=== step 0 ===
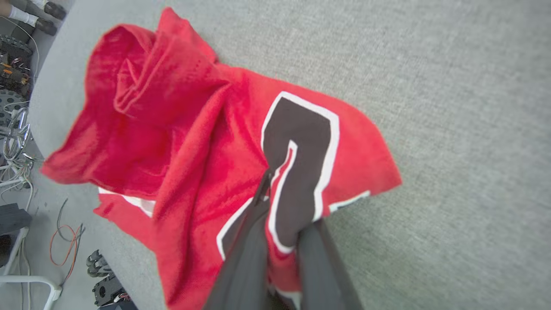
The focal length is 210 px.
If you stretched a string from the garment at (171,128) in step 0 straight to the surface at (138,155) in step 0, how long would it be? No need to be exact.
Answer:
35 mm
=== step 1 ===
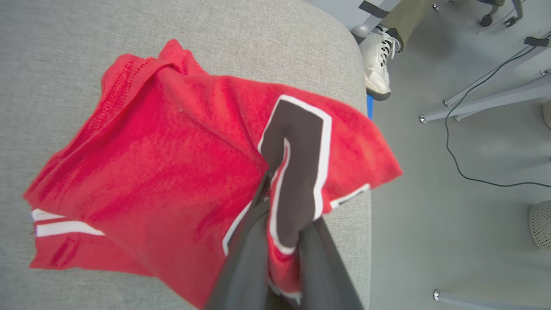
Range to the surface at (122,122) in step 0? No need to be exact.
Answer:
155 mm
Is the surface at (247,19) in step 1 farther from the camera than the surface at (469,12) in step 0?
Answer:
yes
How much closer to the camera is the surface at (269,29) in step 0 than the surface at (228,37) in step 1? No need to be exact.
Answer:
76 mm
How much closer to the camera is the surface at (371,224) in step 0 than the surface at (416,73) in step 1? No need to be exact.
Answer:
1014 mm
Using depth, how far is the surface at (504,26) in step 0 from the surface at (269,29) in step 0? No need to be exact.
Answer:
140 mm
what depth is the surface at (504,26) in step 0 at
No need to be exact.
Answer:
103 mm
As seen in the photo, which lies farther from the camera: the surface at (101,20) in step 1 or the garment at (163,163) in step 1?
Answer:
the surface at (101,20) in step 1
